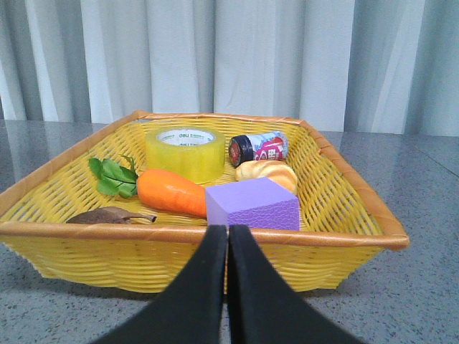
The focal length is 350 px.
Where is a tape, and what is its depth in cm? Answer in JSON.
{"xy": [190, 152], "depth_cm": 43.2}
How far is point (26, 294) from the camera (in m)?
0.272
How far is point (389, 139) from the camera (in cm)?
69.6
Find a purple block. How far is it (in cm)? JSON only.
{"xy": [257, 203], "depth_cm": 25.9}
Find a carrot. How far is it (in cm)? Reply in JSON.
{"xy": [163, 190], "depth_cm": 36.3}
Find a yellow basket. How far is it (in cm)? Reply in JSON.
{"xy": [348, 225], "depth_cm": 29.0}
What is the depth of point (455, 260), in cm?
33.0
